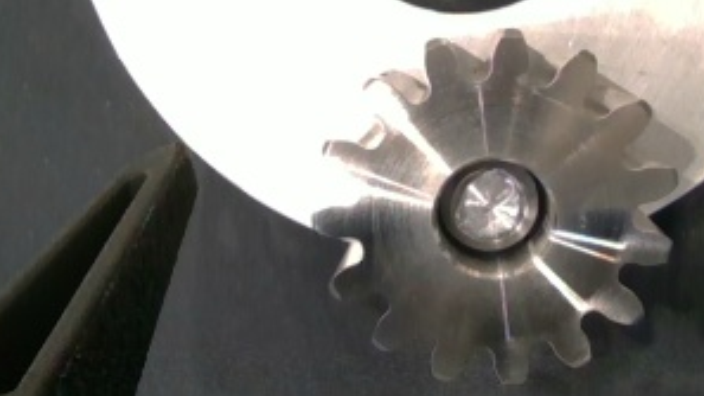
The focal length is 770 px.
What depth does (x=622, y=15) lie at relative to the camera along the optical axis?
0.419 feet

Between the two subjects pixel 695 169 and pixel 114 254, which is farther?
pixel 695 169

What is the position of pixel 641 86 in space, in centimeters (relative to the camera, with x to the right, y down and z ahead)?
(5.0, -1.9, 13.0)

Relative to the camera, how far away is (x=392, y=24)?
134mm

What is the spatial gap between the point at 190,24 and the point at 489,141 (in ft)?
0.214

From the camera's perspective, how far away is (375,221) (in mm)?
104

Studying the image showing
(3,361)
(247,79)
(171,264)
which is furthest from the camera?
(247,79)

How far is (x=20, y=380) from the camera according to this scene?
0.288 ft

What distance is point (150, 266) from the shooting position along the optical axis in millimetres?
109

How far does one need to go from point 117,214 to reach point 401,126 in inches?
1.62

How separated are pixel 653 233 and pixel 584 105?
0.020 metres

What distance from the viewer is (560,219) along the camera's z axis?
100mm

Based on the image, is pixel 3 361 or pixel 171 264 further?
pixel 171 264

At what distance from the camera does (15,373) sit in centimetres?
8.8

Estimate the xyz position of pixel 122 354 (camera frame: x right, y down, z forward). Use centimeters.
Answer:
(-2.8, 2.0, 9.9)

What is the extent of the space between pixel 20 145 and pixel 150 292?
0.211 ft

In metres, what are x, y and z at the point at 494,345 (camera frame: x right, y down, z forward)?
(0.019, 0.020, 0.103)

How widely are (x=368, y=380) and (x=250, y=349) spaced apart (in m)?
0.025

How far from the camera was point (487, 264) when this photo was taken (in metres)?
0.103

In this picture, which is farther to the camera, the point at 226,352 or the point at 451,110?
the point at 226,352

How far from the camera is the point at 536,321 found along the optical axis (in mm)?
102

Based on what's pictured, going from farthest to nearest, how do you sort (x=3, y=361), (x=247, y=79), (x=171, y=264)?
(x=247, y=79)
(x=171, y=264)
(x=3, y=361)

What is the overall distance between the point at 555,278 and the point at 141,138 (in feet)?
0.288
